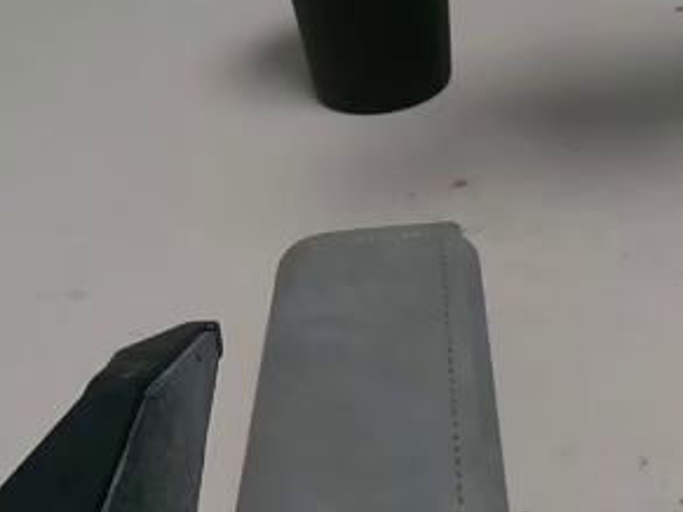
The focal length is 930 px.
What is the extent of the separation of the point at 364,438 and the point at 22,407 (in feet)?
0.39

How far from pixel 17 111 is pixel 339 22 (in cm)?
17.3

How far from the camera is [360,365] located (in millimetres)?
217

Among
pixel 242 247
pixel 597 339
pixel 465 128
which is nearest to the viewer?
pixel 597 339

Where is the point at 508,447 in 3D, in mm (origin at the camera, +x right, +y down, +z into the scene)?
(41, 47, 222)

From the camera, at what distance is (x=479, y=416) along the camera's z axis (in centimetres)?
20.5

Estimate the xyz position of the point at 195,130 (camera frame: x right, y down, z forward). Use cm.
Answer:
(-6.0, -5.3, 39.0)

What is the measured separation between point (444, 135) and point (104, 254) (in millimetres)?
133

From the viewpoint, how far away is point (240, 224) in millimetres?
324

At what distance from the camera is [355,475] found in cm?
19.1

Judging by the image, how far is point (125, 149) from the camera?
1.269 ft

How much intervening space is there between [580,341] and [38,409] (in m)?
0.15

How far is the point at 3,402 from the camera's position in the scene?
0.27 meters

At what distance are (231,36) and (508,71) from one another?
6.05 inches

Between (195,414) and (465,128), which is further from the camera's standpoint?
(465,128)

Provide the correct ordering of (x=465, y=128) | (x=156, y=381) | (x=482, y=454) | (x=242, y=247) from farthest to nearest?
(x=465, y=128) > (x=242, y=247) > (x=482, y=454) > (x=156, y=381)

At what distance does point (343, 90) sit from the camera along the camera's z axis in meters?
0.37

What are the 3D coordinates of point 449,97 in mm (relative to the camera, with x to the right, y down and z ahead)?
(45, -65, 377)

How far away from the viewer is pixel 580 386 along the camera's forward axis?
9.22 inches

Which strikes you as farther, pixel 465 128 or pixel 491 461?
pixel 465 128

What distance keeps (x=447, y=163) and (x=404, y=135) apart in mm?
30

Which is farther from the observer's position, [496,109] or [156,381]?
[496,109]

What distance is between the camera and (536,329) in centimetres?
25.4
